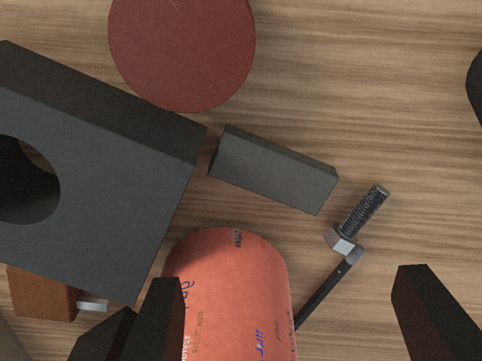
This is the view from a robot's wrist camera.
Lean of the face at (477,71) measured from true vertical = 0°
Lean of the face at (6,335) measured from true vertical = 0°
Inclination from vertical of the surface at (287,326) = 0°
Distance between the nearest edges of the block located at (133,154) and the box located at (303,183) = 0.008 m
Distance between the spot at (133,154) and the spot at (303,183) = 0.082 m
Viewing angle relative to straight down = 28°
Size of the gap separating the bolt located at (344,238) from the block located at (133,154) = 0.080 m
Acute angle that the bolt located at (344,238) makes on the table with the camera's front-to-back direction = 26°
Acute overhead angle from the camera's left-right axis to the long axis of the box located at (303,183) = 23°
